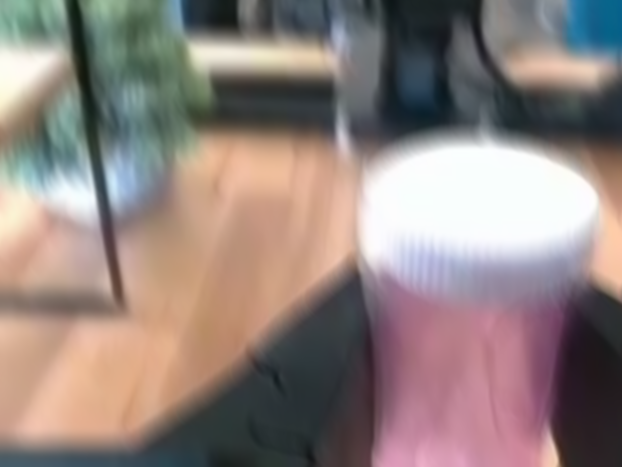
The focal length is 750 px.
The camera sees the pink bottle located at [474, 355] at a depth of 8.9 cm.
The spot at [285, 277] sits 43.7 cm from the camera.
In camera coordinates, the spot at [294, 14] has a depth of 245.1 cm.
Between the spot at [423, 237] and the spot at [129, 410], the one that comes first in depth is the spot at [423, 237].
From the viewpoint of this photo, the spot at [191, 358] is 38.8 cm away.
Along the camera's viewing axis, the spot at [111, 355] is 39.2 cm out.
